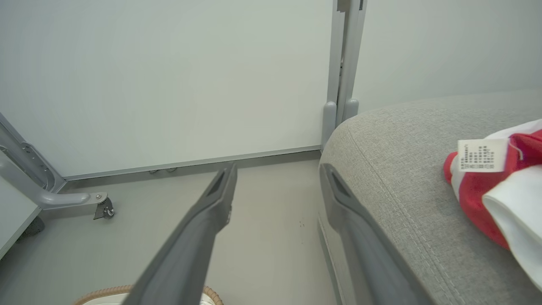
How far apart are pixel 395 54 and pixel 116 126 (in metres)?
0.820

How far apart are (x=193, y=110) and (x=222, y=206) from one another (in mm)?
571

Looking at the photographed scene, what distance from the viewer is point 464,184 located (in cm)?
17.5

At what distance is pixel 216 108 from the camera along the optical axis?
1.978ft

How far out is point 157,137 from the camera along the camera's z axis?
64.4 cm

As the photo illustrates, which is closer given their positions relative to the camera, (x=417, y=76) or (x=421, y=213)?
(x=421, y=213)

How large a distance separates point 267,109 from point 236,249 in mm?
396

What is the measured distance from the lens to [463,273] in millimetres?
159

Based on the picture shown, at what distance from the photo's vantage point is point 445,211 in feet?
0.638

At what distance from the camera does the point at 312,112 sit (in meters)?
0.640

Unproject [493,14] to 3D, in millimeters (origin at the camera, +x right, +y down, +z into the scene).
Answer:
(579, -356, 499)

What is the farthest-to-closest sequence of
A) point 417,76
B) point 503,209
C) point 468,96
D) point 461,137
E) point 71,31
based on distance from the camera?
point 417,76, point 71,31, point 468,96, point 461,137, point 503,209

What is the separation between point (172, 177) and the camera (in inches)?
30.33

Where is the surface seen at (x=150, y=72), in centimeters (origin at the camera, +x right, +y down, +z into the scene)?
(-31.0, -20.4, 52.8)

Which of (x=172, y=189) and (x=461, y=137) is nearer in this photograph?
(x=461, y=137)

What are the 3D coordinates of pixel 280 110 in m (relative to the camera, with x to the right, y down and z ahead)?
(0.029, -0.124, 0.625)

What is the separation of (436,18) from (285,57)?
39.2 cm

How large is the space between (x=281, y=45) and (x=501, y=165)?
486 millimetres

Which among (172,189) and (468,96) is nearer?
(468,96)

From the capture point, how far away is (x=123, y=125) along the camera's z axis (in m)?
0.610

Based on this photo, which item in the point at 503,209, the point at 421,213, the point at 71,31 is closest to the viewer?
the point at 503,209

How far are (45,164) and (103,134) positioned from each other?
0.846 feet

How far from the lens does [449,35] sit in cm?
52.8
